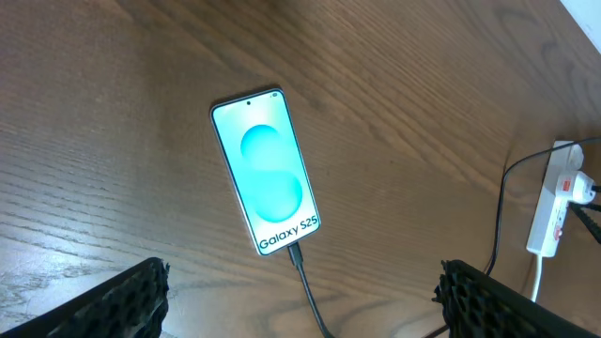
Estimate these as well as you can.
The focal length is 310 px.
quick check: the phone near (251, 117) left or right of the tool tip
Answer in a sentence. To reach the phone, the hand has to go left.
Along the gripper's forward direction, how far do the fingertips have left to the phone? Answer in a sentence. The forward offset of the phone from the gripper's fingertips along the approach axis is 189 millimetres.
